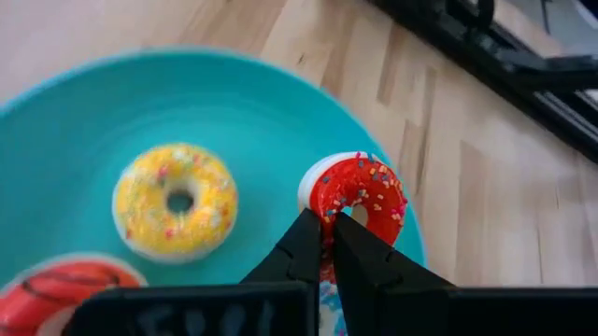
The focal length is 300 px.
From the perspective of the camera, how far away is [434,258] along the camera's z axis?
7.82 inches

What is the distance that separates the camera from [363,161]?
10.6cm

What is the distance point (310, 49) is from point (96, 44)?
0.127 meters

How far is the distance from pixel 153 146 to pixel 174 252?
5.3 cm

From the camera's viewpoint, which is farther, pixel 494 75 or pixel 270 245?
pixel 494 75

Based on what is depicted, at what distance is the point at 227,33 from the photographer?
0.603 ft

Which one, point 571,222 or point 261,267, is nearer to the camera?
point 261,267

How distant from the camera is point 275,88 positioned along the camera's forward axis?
170 mm

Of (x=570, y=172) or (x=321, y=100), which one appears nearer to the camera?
(x=321, y=100)

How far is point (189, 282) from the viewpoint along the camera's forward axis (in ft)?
0.420

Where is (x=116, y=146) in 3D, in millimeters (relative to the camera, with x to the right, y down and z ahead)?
(-82, -11, 132)

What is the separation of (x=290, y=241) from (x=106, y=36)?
148 mm

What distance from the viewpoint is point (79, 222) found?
119mm

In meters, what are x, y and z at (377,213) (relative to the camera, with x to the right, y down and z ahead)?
(0.027, 0.015, 0.109)

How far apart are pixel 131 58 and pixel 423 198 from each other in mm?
192

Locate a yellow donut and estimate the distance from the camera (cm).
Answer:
(176, 198), 13.2 cm

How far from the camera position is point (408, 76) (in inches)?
9.95

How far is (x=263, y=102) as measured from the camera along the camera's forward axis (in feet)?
0.556
